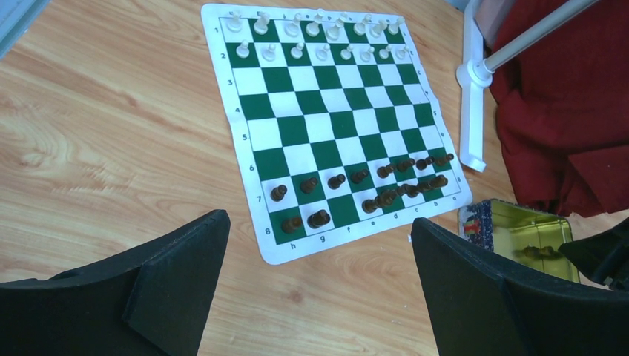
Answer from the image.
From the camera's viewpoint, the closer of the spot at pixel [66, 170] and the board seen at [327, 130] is the spot at pixel [66, 170].
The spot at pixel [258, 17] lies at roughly 42.6 cm from the camera.
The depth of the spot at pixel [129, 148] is 32.2 cm.
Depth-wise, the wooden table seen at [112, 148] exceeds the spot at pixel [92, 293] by 25.3 cm.
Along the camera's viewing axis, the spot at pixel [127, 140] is 32.3 cm out.
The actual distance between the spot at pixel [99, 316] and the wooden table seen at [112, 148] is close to 30.5 cm.
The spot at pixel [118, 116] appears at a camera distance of 32.6 cm.
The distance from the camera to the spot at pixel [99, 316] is 6.4 cm.
